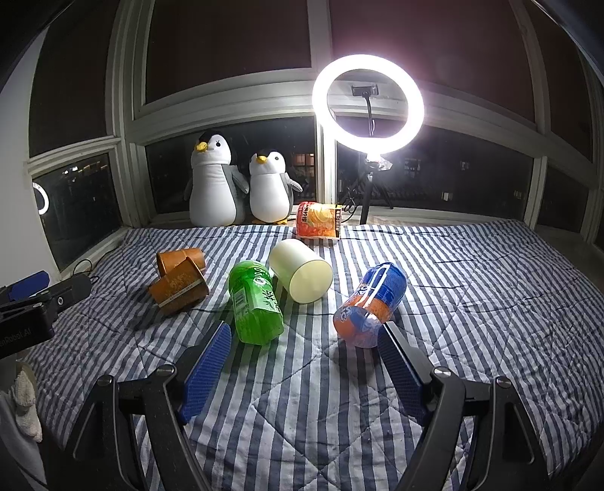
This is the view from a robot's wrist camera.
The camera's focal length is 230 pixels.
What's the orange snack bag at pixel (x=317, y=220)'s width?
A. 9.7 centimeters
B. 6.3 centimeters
A. 9.7 centimeters
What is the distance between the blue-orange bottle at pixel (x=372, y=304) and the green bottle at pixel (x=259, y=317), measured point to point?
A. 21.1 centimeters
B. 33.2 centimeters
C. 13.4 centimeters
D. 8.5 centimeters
C. 13.4 centimeters
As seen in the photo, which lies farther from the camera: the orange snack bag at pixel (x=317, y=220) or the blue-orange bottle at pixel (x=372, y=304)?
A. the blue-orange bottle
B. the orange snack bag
B. the orange snack bag
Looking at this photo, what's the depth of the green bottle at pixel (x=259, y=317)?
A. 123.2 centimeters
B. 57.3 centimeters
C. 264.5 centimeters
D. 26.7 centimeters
D. 26.7 centimeters
